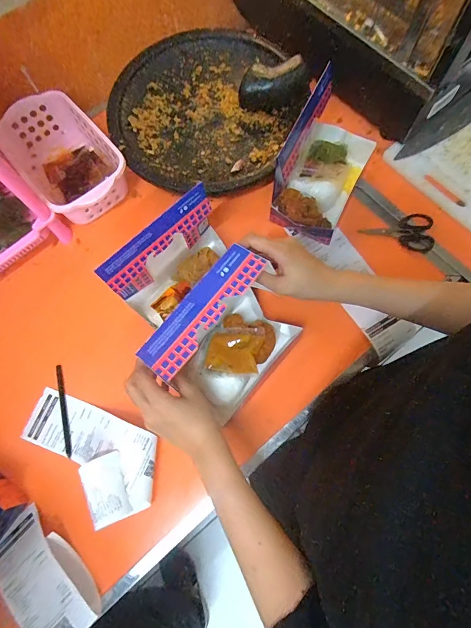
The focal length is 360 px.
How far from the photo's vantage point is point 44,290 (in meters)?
0.625

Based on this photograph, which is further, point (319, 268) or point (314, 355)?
point (314, 355)

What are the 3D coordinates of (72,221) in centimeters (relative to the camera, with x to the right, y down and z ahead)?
(-27.6, -15.8, 60.9)

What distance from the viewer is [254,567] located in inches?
13.11

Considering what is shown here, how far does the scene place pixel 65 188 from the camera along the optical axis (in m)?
0.631

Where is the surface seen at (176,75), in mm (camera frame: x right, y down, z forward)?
(-110, -447, 671)

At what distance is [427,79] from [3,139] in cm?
69.0

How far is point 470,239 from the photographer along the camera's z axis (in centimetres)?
57.9

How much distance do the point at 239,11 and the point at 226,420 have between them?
79.2cm

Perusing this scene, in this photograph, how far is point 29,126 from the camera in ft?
2.110

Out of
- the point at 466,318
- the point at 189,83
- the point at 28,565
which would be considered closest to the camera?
the point at 466,318

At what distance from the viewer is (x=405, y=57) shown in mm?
543

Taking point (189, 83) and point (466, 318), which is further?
point (189, 83)

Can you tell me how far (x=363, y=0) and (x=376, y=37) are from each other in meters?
0.054

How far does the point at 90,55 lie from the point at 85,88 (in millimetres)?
62

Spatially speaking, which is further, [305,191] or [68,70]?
[68,70]

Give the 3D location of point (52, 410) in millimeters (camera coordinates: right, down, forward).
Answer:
(-275, 144, 538)

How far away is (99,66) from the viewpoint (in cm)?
75.1

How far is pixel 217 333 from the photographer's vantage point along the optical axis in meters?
0.509

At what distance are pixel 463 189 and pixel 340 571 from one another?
0.611 meters

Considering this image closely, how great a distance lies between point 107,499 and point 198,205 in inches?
15.48

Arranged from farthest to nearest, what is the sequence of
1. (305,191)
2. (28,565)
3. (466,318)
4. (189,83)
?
(189,83), (305,191), (28,565), (466,318)

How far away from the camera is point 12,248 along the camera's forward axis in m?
0.584
